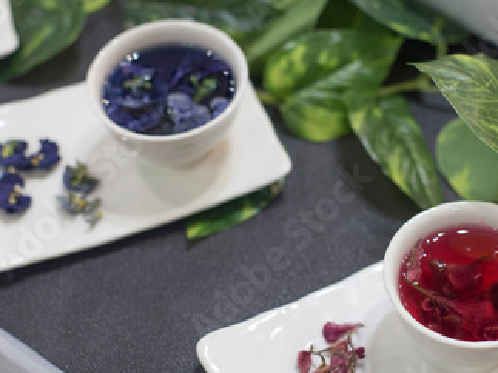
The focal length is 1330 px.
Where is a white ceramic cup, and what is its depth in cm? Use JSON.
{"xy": [481, 218], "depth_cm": 53.3}
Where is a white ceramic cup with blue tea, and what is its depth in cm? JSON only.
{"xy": [162, 37], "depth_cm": 60.4}
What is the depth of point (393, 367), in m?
0.535
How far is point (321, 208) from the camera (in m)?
0.605
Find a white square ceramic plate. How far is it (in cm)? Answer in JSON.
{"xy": [395, 366], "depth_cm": 53.6}
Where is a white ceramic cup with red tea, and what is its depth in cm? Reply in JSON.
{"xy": [467, 276], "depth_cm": 52.2}
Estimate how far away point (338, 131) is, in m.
0.626
